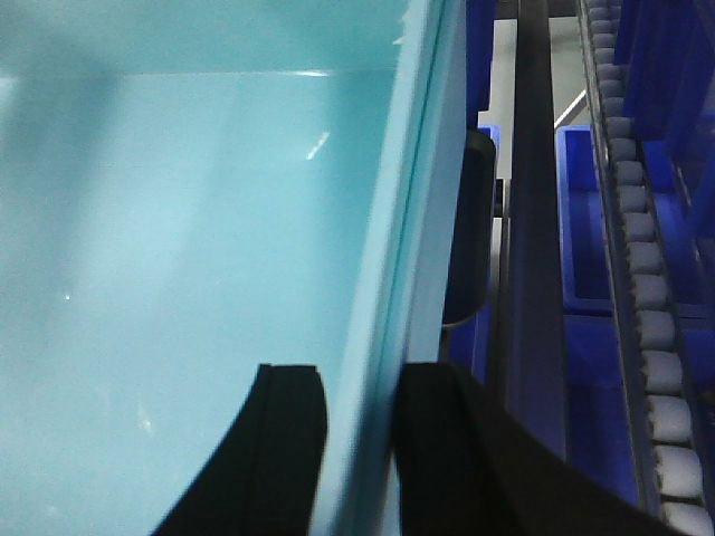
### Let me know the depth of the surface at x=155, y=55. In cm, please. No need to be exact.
25

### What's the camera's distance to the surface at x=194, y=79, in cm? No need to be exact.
26

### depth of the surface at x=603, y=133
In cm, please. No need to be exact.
58

